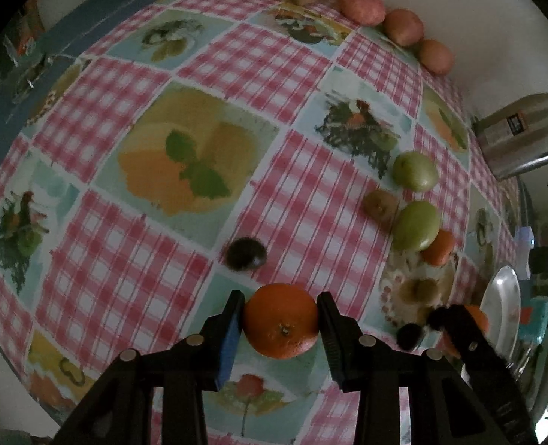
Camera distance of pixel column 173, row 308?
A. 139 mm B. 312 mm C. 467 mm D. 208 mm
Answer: A.
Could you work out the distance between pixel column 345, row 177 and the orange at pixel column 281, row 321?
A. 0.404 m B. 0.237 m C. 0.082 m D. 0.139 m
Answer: D.
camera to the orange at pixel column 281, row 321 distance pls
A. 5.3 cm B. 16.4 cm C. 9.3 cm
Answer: C.
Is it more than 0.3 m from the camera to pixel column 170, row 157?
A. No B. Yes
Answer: A.
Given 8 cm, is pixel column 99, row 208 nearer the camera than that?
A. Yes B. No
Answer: B.
